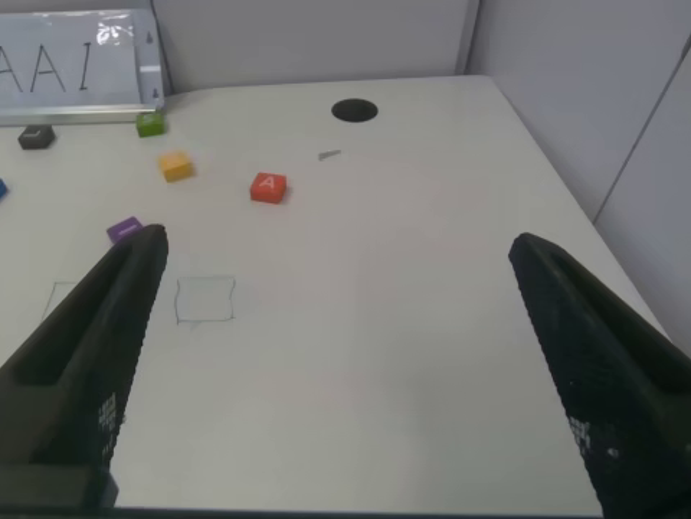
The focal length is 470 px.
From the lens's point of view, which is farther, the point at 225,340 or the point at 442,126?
the point at 442,126

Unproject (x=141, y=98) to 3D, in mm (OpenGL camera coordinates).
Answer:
(-258, 204, -571)

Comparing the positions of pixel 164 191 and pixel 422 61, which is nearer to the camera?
pixel 164 191

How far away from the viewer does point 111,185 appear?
48.7cm

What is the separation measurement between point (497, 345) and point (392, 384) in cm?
8.9

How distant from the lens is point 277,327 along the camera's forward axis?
1.208 ft

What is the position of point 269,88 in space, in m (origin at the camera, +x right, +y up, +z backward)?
(-0.106, 0.237, -0.644)

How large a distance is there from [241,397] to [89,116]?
1.455ft

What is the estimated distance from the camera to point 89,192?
47.8cm

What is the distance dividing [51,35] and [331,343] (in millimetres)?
521

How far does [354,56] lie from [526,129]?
0.803 feet

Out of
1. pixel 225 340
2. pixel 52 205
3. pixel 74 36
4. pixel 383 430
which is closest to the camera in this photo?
pixel 383 430

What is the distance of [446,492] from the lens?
0.947 ft

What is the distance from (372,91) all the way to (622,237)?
0.354 m

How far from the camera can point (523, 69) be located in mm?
585

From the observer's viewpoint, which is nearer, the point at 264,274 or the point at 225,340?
the point at 225,340

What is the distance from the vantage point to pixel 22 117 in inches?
21.97

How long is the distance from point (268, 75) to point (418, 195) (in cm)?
30.5

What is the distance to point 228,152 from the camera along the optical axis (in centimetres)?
53.6

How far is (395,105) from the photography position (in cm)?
61.6

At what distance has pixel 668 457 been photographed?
0.077m

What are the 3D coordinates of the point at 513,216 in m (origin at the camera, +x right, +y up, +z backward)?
(0.161, 0.041, -0.468)

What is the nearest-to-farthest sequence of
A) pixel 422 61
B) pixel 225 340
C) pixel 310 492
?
pixel 310 492 < pixel 225 340 < pixel 422 61
